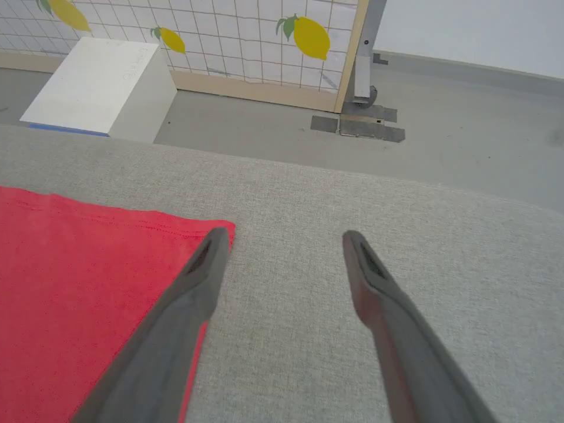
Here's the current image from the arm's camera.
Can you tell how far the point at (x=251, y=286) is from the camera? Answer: about 23.2cm
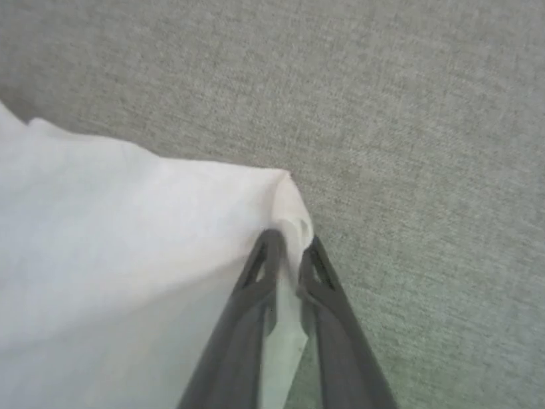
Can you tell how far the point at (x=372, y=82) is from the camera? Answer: about 10.1cm
